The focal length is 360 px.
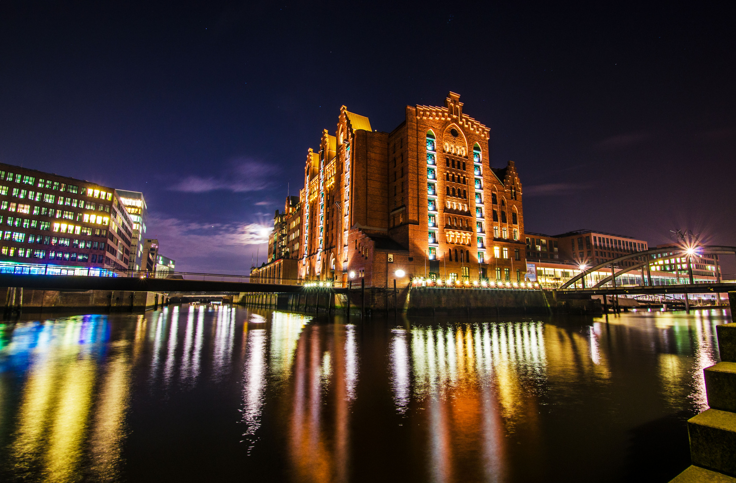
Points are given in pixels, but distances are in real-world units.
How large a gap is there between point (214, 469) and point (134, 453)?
269cm

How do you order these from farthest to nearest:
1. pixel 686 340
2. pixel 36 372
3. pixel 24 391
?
pixel 686 340
pixel 36 372
pixel 24 391

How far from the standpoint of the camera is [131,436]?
10789 millimetres

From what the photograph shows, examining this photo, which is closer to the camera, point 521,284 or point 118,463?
point 118,463

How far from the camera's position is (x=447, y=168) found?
7494 centimetres

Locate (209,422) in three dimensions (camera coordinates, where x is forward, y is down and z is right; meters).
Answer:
(12.03, 6.12, -5.35)

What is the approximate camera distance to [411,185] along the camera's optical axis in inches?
2756

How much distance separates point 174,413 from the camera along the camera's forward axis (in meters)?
13.0

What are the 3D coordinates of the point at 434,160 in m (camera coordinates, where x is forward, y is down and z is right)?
(73.81, -16.71, 13.75)

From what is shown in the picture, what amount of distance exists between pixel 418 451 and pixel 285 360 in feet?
49.5

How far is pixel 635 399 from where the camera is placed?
14.8m

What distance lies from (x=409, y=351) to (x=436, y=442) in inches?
644

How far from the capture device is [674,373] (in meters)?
19.7

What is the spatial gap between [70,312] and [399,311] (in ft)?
207

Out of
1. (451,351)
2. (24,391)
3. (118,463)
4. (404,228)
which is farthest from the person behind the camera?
(404,228)

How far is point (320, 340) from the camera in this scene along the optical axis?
1294 inches

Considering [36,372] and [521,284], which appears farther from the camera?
[521,284]

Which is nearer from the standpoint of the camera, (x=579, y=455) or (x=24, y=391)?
(x=579, y=455)

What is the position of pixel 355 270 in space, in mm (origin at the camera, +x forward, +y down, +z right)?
(71375, 5774, -2551)

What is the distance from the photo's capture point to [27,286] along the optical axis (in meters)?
44.5

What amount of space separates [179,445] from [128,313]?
267 ft

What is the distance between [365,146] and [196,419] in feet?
238

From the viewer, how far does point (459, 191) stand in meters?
75.4
